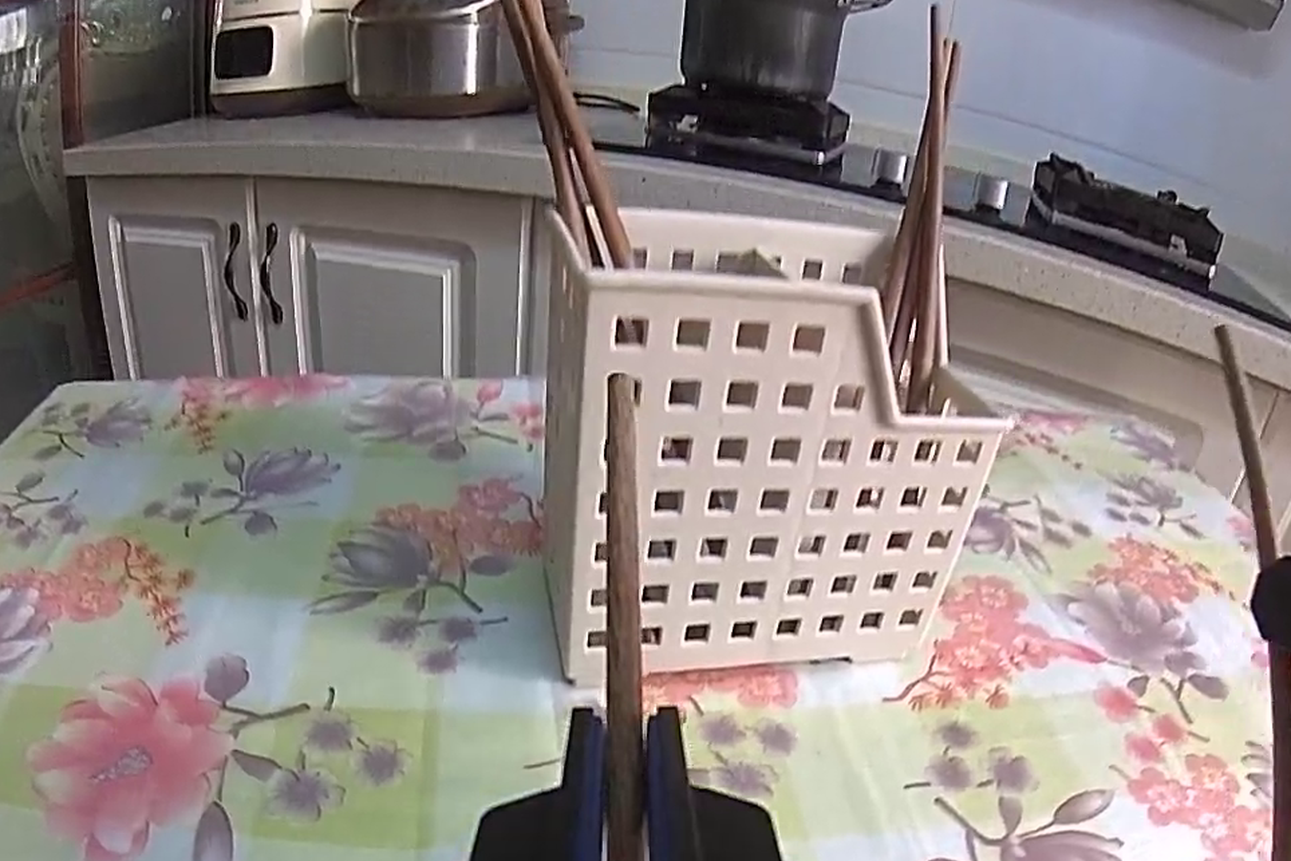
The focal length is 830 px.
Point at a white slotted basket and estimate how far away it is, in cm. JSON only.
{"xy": [804, 518], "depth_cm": 26.1}
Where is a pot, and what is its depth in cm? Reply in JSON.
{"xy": [760, 30], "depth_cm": 78.4}
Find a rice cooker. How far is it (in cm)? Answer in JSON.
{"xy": [276, 30], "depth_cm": 96.0}
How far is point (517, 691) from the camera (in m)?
0.285
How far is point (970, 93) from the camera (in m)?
1.022
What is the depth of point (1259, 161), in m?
0.880
